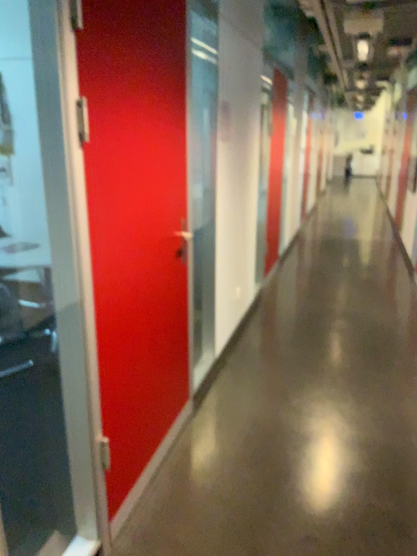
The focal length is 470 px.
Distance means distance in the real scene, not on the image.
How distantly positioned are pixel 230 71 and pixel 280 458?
2319 millimetres

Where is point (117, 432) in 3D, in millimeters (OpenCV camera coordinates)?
(-340, 604, 1773)

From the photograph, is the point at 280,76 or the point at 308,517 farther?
the point at 280,76

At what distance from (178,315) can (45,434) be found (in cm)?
99

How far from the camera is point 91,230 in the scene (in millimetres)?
1482

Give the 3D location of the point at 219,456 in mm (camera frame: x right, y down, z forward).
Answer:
(57, 898, 2295)

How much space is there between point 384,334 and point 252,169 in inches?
65.0

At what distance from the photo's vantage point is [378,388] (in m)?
2.93

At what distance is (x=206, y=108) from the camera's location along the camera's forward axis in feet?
8.71

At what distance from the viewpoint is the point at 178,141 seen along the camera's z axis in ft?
6.98

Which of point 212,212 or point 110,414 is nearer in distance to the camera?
point 110,414

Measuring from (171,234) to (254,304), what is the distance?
2087mm

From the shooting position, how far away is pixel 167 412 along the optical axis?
229 cm

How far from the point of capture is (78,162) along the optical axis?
1.38m

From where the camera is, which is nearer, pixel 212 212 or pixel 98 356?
pixel 98 356

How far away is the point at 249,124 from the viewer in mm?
3350

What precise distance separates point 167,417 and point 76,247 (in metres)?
1.18

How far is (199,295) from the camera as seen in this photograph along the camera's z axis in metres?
2.89

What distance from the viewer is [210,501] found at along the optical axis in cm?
201

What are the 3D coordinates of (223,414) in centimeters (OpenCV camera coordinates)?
(9, 80, 264)

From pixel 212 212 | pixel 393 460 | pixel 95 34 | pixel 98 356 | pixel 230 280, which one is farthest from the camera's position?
pixel 230 280

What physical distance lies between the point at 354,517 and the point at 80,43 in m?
2.00

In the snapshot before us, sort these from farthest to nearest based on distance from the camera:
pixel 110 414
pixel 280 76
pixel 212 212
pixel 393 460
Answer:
pixel 280 76 > pixel 212 212 > pixel 393 460 > pixel 110 414
